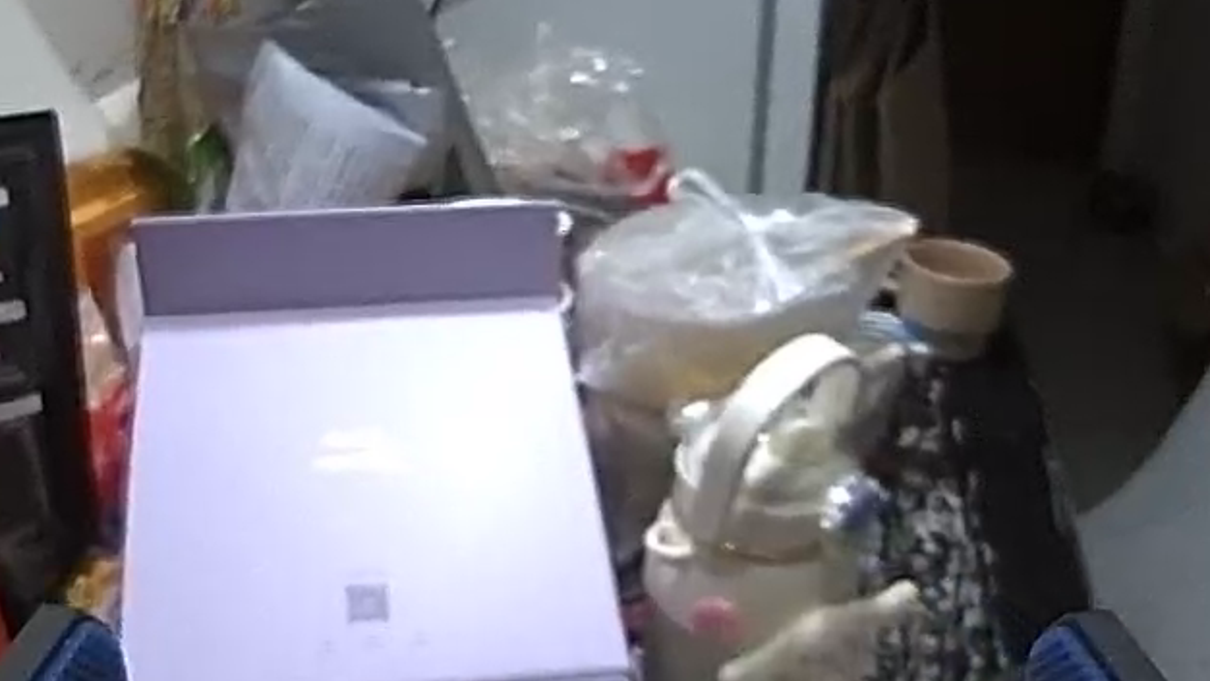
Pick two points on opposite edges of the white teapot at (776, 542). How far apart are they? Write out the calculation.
Physical span ≈ 10.0 cm
Opposite edges: (645, 575), (866, 520)
Span in the image = √((866 - 645)² + (575 - 520)²) = 228 px
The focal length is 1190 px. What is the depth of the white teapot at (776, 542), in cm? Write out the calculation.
Distance = focal length × physical span / span in the image = 1190 × 10.0 / 228 = 52.2 cm
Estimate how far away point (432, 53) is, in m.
0.722
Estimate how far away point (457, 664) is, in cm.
49.2
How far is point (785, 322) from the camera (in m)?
0.596
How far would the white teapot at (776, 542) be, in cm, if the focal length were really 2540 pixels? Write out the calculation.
Distance = focal length × physical span / span in the image = 2540 × 10.0 / 228 = 111.4 cm
